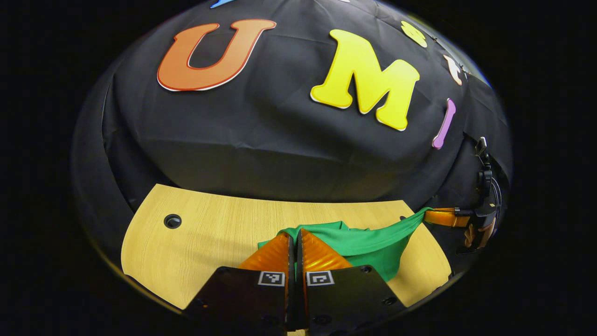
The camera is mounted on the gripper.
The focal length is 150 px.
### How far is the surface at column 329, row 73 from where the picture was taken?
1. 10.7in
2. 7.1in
1

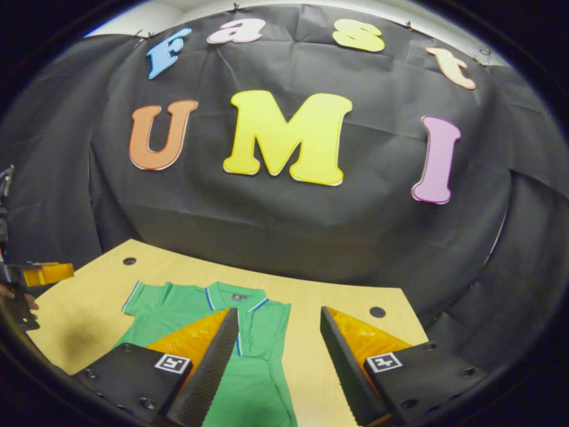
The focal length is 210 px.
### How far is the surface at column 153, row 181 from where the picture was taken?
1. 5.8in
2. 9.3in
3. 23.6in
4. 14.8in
3

